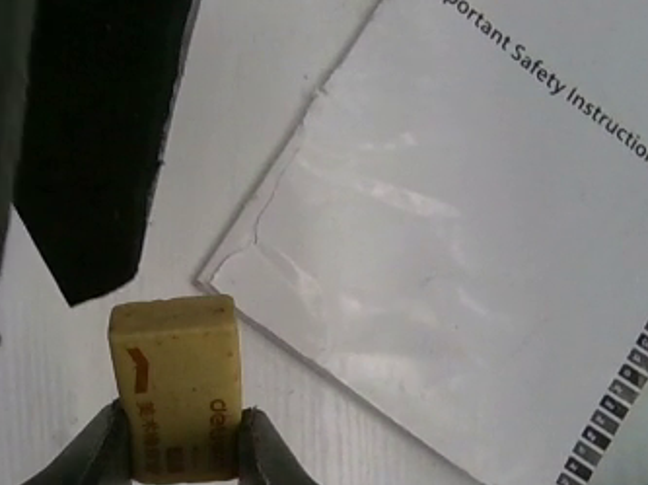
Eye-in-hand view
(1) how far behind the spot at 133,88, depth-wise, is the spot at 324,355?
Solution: 16.5cm
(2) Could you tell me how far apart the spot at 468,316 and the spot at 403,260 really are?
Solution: 3.5cm
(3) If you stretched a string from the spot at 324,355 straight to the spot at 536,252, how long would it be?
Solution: 10.2cm
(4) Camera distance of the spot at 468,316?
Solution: 31.9cm
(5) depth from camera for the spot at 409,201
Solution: 31.9cm
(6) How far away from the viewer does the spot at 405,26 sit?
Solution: 33.1cm
